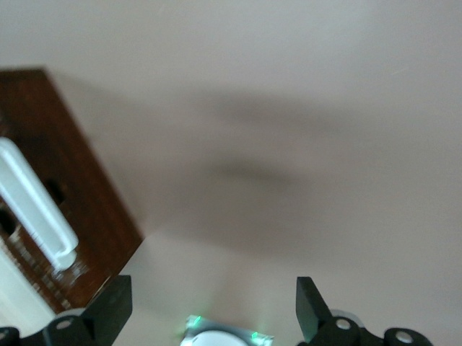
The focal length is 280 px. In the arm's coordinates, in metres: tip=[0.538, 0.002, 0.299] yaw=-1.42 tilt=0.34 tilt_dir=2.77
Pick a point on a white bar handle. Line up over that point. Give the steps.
White bar handle: pixel (36, 205)
Where the gripper would land: (257, 124)
Offset right in the image ~ -0.298 m
Offset up in the image ~ -0.089 m
Image right, in the arm's axes = (cos(yaw), sin(yaw)) = (cos(-1.42), sin(-1.42)) = (0.150, -0.989)
Image up, in the arm's axes = (-sin(yaw), cos(yaw)) = (0.989, 0.150)
Move = offset right * image right + offset up * image up = -0.298 * (0.150, -0.989) + (-0.089) * (0.989, 0.150) = (-0.133, 0.281) m
Goal = tip + move = (0.538, 0.002) + (-0.133, 0.281) = (0.405, 0.283) m
Distance to move = sqrt((-0.133)**2 + 0.281**2) = 0.311 m
Lined up already (within 0.02 m)? 0.311 >= 0.02, so no
